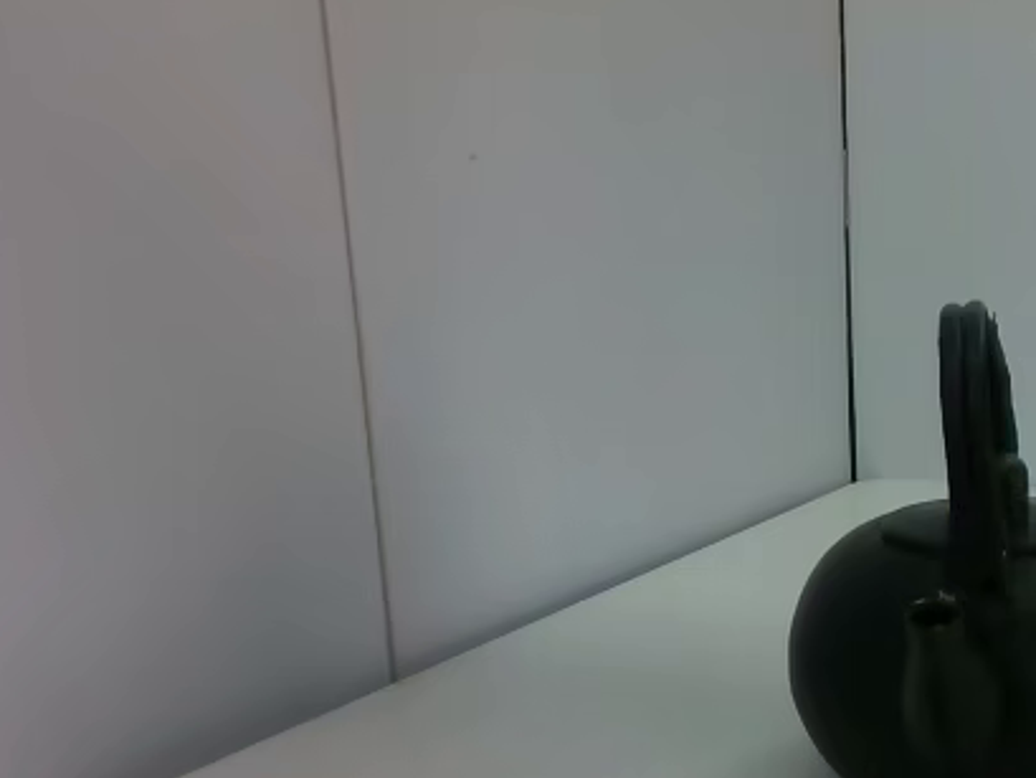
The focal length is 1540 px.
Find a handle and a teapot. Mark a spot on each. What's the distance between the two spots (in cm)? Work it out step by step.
Handle: pixel (979, 411), depth ≈ 44.3 cm
Teapot: pixel (1006, 652), depth ≈ 43.3 cm
Offset in the image plane ≈ 6.9 cm
Depth offset = 44.3 − 43.3 = 1.0 cm
Distance = √(offset in the image plane² + depth offset²) = √(6.9² + 1.0²) = 7.0 cm
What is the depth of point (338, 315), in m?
0.614
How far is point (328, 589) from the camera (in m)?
0.624
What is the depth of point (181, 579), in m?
0.565
